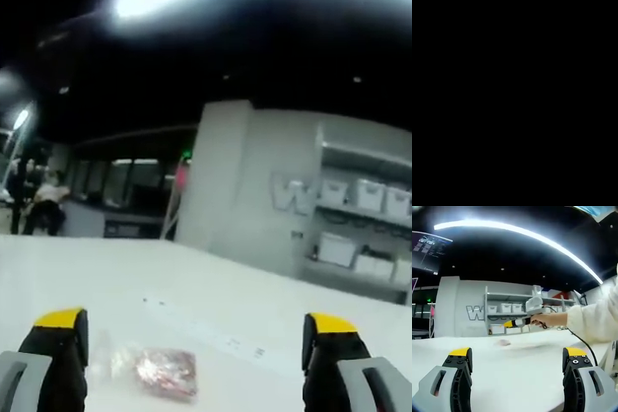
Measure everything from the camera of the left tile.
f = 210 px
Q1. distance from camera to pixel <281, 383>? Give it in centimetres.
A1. 18.3

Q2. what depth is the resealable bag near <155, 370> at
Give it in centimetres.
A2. 16.6

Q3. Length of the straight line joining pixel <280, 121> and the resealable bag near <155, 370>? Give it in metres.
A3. 3.074

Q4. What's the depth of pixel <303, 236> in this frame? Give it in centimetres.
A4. 235.7

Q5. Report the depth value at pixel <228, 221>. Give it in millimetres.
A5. 2617

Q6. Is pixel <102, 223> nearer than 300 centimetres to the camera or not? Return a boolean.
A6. true

